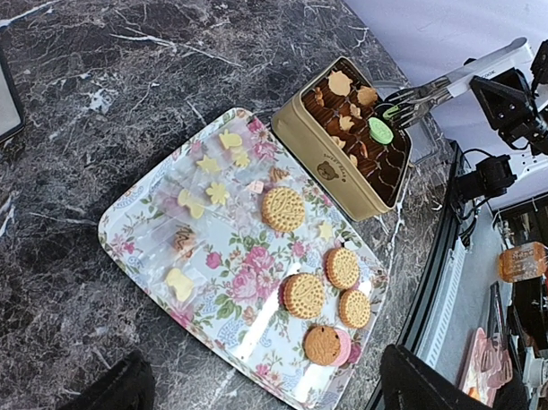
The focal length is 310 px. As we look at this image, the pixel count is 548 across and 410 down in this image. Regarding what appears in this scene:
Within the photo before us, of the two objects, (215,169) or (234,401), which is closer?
(234,401)

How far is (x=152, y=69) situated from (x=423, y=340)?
53.4cm

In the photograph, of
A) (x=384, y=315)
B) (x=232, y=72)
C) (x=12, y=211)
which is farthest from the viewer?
(x=384, y=315)

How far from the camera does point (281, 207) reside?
12.32 inches

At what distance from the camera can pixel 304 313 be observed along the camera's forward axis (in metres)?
0.293

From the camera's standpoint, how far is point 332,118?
1.186ft

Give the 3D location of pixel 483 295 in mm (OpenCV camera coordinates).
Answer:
(522, 223, 618)

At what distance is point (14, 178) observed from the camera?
0.610 ft

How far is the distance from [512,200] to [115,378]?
1065 mm

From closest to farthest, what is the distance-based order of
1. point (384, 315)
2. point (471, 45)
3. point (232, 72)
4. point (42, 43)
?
point (42, 43) → point (232, 72) → point (384, 315) → point (471, 45)

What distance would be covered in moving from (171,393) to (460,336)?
55.1 centimetres

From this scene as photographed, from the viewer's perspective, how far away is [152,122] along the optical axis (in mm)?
275

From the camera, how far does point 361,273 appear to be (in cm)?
37.4

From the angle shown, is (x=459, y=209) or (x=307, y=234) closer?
(x=307, y=234)

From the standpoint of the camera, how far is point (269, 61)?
1.326ft

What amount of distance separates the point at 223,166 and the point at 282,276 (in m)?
0.124

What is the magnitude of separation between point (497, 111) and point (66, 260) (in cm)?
49.1

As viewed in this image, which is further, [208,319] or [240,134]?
[240,134]

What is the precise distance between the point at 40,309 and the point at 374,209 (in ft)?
1.181

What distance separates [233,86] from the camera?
0.350 m

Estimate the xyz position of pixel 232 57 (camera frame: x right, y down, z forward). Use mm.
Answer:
(-52, -191, 366)

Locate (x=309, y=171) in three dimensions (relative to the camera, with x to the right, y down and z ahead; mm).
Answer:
(44, -41, 375)

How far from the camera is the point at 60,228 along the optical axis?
0.201m
